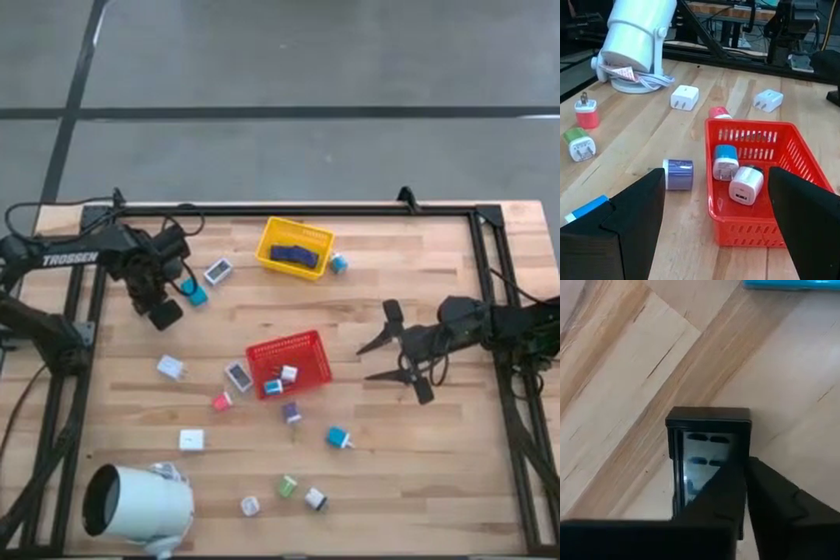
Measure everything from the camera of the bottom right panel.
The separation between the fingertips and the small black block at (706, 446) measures 2 cm.
